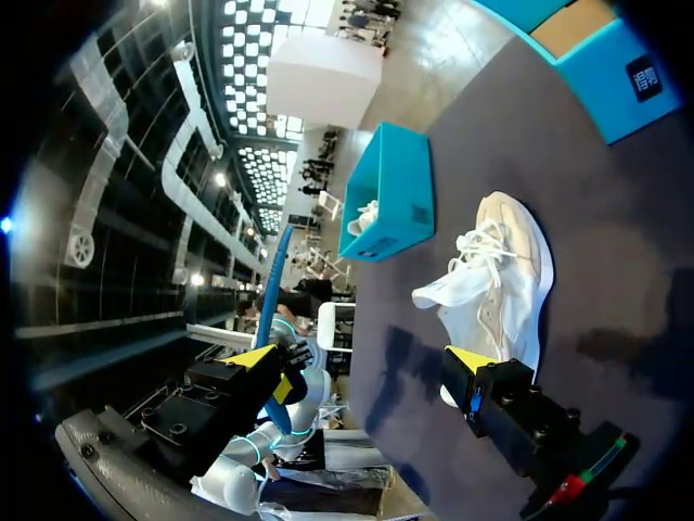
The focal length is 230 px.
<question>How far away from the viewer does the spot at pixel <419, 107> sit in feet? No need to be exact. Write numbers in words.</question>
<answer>seven feet</answer>
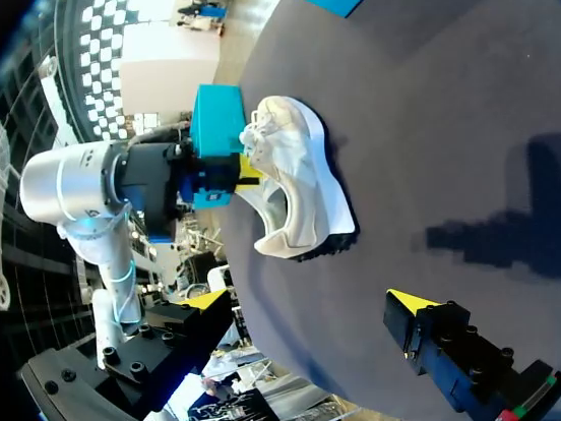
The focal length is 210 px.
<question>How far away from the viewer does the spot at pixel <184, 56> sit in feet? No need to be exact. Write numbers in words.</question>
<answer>twelve feet</answer>
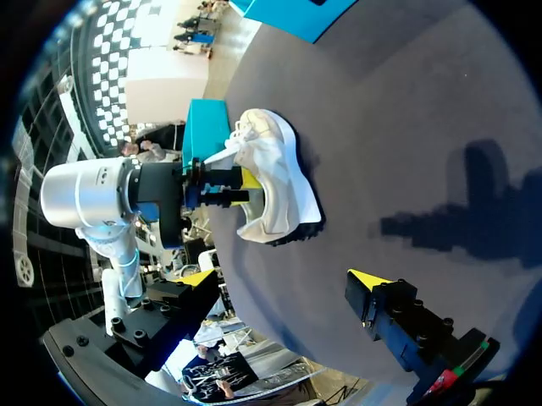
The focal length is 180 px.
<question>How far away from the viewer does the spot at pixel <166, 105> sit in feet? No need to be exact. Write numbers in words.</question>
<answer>twelve feet</answer>
